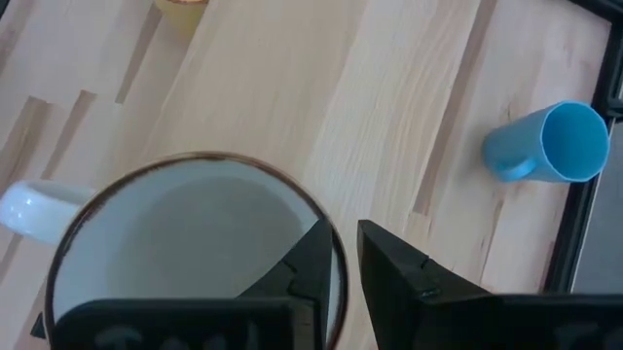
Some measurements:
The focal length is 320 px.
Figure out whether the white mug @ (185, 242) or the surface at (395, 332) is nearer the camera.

surface at (395, 332)

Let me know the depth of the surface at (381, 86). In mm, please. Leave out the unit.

248

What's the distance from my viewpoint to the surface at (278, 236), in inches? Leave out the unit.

4.4

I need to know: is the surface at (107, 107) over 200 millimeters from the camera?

yes

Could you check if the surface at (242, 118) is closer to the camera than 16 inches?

yes

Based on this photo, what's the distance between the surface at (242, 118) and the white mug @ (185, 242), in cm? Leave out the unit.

13.6

